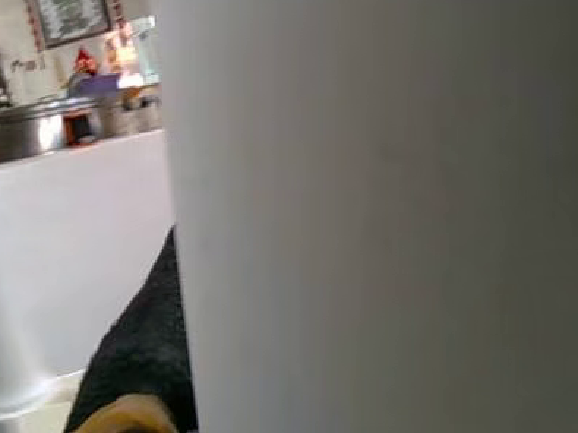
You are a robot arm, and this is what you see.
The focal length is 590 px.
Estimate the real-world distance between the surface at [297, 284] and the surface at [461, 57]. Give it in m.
Estimated: 0.024 m.

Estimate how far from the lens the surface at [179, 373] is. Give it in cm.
It's about 7.2 cm away.

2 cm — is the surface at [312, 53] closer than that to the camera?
No

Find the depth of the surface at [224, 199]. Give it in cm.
Somewhere near 5.4 cm.

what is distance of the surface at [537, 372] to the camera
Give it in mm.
About 55 mm.

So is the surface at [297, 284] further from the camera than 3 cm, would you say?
Yes

